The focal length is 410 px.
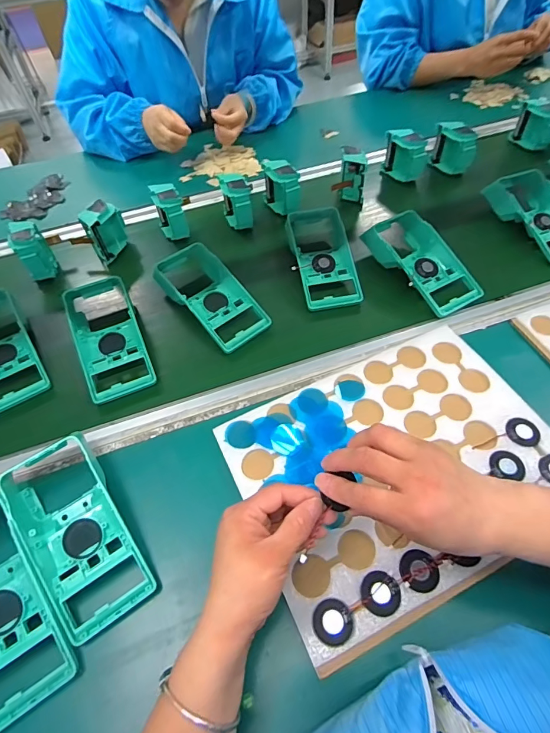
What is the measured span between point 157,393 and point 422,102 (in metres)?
1.044

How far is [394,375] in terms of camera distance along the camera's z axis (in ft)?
1.614

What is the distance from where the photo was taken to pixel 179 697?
263 mm

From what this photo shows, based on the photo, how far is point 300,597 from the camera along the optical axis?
358mm

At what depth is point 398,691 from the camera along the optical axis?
24.7 centimetres

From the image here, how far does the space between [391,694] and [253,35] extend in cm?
114.3

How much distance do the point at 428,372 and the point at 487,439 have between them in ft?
0.328

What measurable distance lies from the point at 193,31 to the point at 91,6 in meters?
0.201

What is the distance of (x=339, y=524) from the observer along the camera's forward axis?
391 mm

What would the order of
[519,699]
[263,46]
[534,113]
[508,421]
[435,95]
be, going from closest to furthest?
[519,699], [508,421], [534,113], [263,46], [435,95]

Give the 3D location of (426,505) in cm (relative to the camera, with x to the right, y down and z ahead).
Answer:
(10.0, 9.2, 26.8)

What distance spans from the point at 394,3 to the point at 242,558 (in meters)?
1.273

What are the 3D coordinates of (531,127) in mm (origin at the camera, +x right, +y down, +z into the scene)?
(519, -483, 821)

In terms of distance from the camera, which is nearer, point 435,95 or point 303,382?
point 303,382

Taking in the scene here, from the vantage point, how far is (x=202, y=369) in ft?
1.771

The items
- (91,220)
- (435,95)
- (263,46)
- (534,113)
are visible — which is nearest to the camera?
(91,220)

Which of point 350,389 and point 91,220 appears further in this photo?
point 91,220

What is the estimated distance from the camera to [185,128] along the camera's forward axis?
79.4 centimetres

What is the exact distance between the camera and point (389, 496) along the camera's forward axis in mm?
275

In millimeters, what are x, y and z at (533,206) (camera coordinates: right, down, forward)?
(454, -280, 712)

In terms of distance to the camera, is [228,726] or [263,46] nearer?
[228,726]

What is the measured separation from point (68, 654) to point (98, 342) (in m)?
0.349

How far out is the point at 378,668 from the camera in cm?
35.1
